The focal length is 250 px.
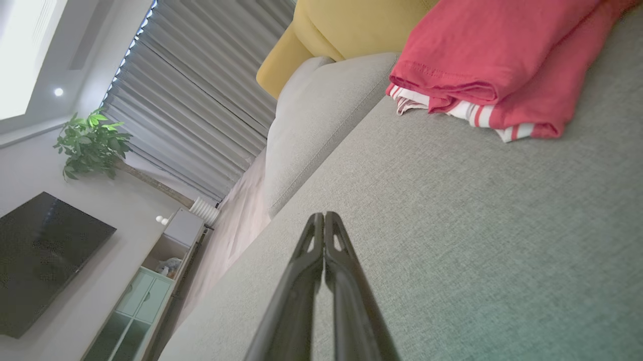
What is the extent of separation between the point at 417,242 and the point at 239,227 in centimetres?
217.0

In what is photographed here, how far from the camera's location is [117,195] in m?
2.845

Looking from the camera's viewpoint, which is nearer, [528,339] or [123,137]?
[528,339]

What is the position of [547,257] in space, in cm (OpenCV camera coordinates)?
(10.8, 2.7, 11.5)

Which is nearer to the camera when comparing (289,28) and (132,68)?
(289,28)

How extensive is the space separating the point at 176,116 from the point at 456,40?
13.059 feet

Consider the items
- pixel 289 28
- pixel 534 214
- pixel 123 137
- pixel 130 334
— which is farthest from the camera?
pixel 123 137

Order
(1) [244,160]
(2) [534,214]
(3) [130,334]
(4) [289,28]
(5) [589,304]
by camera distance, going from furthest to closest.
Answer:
1. (1) [244,160]
2. (4) [289,28]
3. (3) [130,334]
4. (2) [534,214]
5. (5) [589,304]

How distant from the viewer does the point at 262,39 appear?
3066mm

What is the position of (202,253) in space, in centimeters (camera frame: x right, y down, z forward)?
(-136.9, 60.6, 281.0)

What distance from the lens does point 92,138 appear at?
2617mm

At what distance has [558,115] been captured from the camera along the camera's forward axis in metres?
0.136

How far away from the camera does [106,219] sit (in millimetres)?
2549

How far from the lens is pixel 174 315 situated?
2.194m

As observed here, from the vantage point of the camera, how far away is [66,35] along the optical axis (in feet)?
7.706

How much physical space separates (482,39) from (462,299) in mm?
184

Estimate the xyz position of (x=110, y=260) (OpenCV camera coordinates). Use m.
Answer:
(-2.003, 0.574, 2.278)

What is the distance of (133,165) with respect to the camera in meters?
3.393

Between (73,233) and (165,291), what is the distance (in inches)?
39.68

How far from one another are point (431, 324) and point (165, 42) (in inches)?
157.64

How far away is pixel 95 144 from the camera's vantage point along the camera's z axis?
2640 millimetres

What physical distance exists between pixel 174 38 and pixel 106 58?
0.895m
